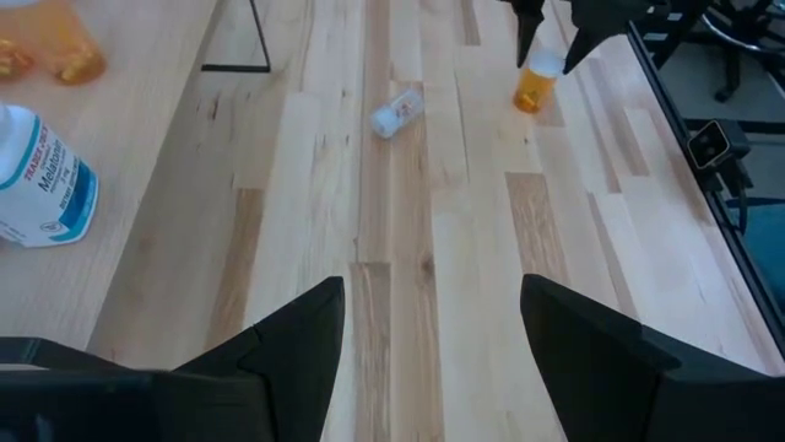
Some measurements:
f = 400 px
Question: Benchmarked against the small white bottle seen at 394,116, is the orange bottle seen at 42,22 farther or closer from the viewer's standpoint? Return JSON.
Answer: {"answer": "closer"}

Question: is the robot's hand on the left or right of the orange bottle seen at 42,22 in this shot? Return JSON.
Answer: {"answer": "right"}

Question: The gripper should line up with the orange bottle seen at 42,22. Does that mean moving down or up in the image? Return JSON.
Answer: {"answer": "up"}

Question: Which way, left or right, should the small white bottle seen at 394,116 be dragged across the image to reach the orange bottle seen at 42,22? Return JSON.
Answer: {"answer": "left"}

